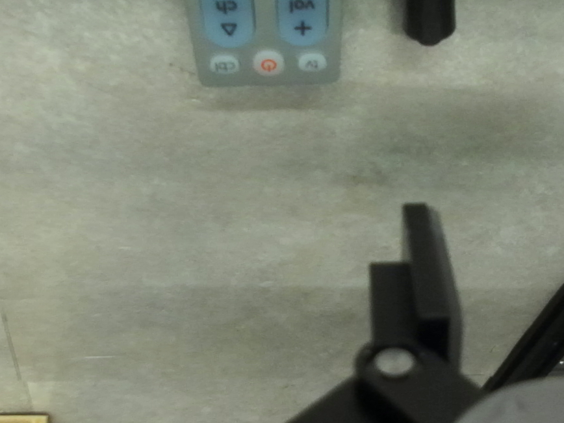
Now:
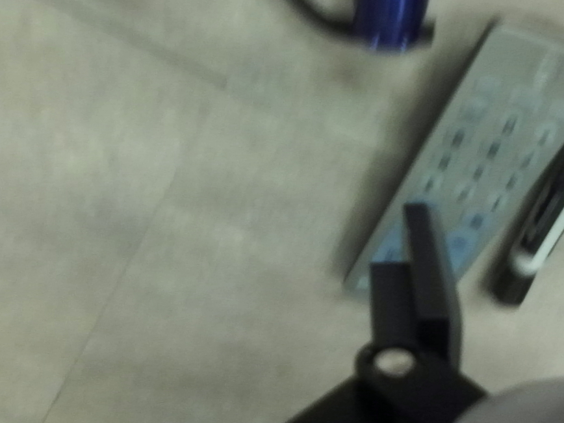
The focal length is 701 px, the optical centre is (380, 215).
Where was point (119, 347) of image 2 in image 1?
[24, 243]
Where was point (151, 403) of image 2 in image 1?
[105, 298]
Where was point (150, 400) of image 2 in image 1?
[103, 295]
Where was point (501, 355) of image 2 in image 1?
[476, 123]
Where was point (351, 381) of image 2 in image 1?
on the gripper
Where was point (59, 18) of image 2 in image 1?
out of view
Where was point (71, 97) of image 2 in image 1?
out of view
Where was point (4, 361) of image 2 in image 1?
out of view
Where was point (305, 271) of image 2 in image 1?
[165, 80]
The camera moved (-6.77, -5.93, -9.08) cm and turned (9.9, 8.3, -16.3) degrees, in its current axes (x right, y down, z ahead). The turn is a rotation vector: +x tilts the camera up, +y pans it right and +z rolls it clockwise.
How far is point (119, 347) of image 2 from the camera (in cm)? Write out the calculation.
Match in image 1: (24, 243)
Lens distortion: small
With the camera's turn undone = (24, 243) rotated by (-9.9, -8.3, 16.3) degrees = (-129, 245)
Parallax in x = -129 - 119 = -248 px
Pixels from centre = -129 - 380 = -509 px
Depth = (focal length × move right - pixels from centre × move ahead) / parallax = (701 × (-6.77) - (-509) × (-9.08)) / (-248) = (-4745.77 - 4621.72) / (-248) = -9367.49 / (-248) = 37.8 cm
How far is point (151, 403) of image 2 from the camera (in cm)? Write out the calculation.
Match in image 1: (105, 298)
Lens distortion: small
With the camera's turn undone = (105, 298) rotated by (-9.9, -8.3, 16.3) degrees = (-61, 328)
Parallax in x = -61 - 151 = -212 px
Pixels from centre = -61 - 380 = -441 px
Depth = (focal length × move right - pixels from centre × move ahead) / parallax = (701 × (-6.77) - (-441) × (-9.08)) / (-212) = (-4745.77 - 4004.28) / (-212) = -8750.05 / (-212) = 41.3 cm
